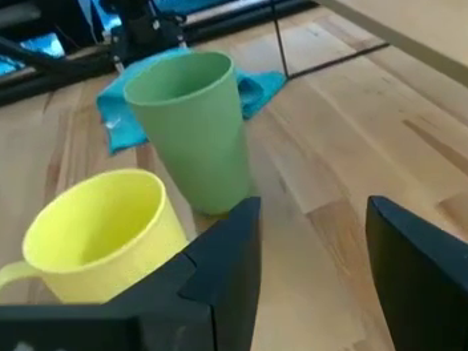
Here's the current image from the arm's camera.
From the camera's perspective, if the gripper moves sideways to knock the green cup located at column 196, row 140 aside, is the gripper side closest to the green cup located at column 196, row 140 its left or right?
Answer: left
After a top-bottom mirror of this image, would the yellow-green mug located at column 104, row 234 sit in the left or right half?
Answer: left
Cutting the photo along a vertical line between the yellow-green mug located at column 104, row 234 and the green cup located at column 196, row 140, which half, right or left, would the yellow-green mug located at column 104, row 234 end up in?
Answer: left
